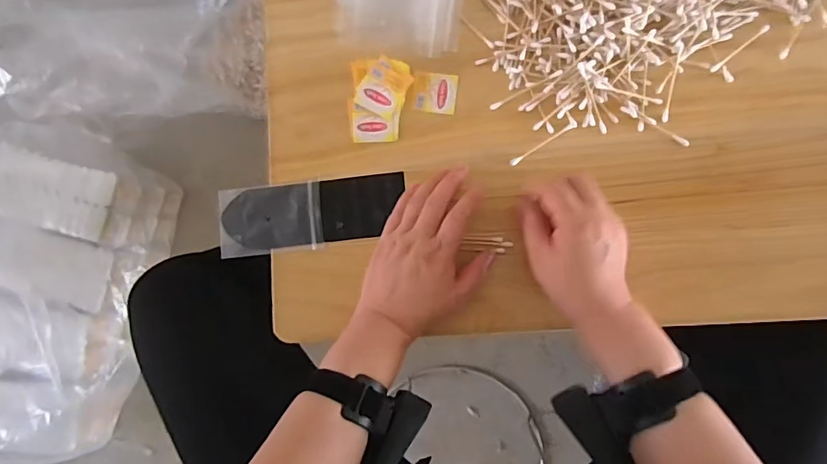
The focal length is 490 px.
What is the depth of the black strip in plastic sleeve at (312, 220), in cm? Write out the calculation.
Edge pixels: (219, 218), (398, 198)
True span ≈ 17.7 cm
Span in pixels = √((398 - 219)² + (218 - 198)²) = 180 px
Depth = focal length · true span / span in pixels = 490 · 17.7 / 180 = 48.2 cm
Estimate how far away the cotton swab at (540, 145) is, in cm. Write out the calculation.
Edge pixels: (511, 165), (576, 125)
True span ≈ 7.4 cm
Span in pixels = √((576 - 511)² + (165 - 125)²) = 76 px
Depth = focal length · true span / span in pixels = 490 · 7.4 / 76 = 47.7 cm
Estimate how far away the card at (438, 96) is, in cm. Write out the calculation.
Edge pixels: (412, 93), (456, 93)
True span ≈ 4.4 cm
Span in pixels = 456 - 412 = 44 px
Depth = focal length · true span / span in pixels = 490 · 4.4 / 44 = 49.0 cm
